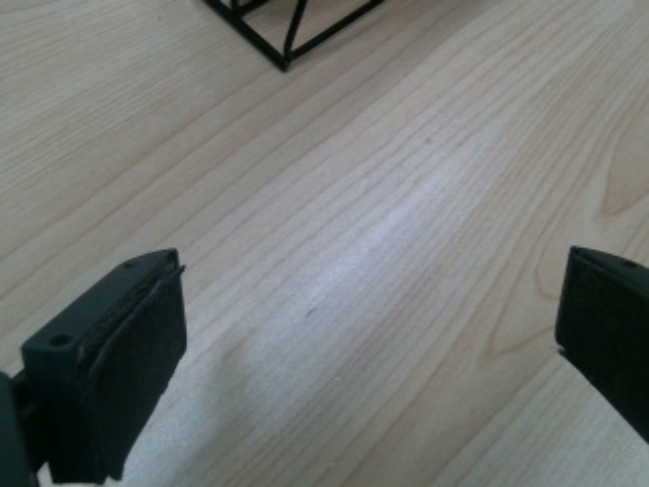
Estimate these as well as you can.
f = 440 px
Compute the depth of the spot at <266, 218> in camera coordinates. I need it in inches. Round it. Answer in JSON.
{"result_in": 6}
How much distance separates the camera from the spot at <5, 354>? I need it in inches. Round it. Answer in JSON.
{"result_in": 5}
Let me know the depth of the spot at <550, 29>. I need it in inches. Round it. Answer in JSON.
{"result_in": 8}
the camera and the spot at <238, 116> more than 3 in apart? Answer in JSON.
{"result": true}
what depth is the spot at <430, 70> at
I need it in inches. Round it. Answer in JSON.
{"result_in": 7}
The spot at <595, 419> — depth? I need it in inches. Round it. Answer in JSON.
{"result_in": 5}
